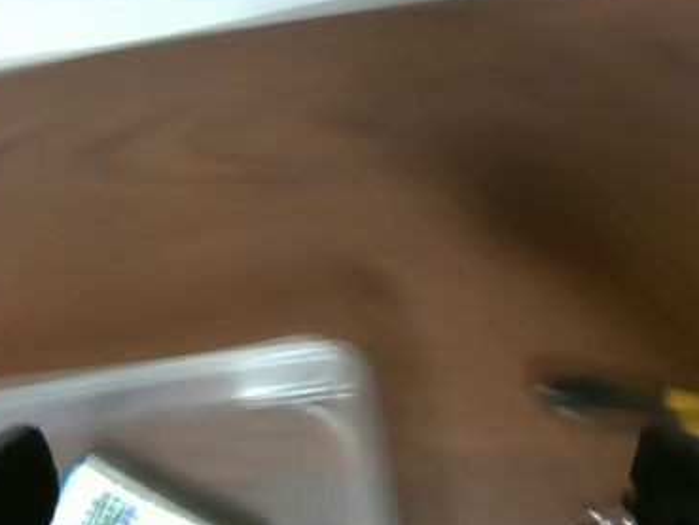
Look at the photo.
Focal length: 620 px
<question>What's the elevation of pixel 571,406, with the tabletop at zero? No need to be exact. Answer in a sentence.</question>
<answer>Its height is 0 millimeters.</answer>
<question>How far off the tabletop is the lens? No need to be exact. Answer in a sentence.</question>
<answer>The camera is at 392 millimeters.</answer>
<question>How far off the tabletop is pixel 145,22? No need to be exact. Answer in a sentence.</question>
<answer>Its height is 24 millimeters.</answer>
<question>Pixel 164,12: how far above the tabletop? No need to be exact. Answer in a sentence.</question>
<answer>It's 30 millimeters up.</answer>
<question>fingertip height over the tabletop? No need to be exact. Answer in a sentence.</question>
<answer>The drop is 292 millimeters.</answer>
